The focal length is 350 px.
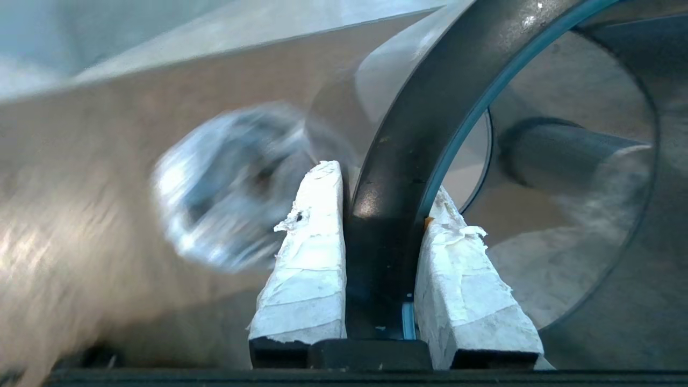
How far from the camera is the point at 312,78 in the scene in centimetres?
76.1

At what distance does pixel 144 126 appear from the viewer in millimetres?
699

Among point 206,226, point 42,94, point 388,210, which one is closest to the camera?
point 388,210

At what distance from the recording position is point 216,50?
2.355 feet

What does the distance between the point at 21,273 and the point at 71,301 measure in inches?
4.03

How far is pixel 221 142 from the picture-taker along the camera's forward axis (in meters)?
0.422

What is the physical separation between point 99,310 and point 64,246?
0.148 meters

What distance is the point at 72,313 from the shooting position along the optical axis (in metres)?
0.696

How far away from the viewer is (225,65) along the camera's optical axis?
2.372 feet

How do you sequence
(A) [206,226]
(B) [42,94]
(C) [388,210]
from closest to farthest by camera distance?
(C) [388,210]
(A) [206,226]
(B) [42,94]

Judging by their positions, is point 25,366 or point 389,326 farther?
point 25,366

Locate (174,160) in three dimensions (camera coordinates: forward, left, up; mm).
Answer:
(414, 205, 41)

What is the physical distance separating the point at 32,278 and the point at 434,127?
0.882 meters

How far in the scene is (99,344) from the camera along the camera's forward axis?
2.338 feet

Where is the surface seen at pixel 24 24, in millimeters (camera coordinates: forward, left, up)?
(575, 535, 284)

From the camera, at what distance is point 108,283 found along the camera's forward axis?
2.314ft

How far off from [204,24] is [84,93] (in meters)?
0.272

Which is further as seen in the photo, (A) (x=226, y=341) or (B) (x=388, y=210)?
(A) (x=226, y=341)

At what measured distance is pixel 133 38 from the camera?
685mm

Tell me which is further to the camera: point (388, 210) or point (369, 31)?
point (369, 31)

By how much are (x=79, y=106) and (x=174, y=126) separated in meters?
0.178

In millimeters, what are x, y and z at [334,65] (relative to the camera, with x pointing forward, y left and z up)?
(767, 23, 287)

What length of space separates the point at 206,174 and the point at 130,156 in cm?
38.5
